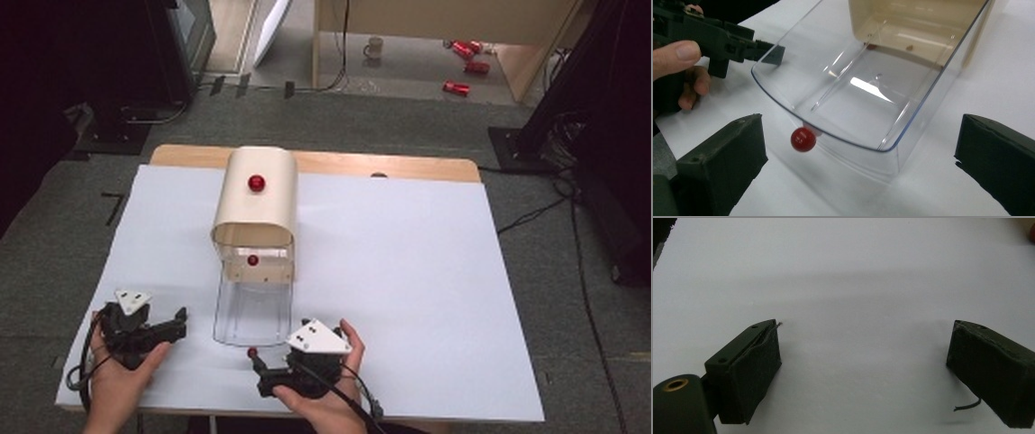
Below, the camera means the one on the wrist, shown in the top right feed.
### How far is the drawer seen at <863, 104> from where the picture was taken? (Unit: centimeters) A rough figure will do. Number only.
19

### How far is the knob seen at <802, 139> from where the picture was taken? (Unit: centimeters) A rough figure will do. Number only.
13

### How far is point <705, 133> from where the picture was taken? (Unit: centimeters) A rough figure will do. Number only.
20

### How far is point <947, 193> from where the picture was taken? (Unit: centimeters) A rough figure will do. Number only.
13

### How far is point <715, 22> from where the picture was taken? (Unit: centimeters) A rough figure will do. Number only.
24

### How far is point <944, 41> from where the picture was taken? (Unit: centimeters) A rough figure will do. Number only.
22

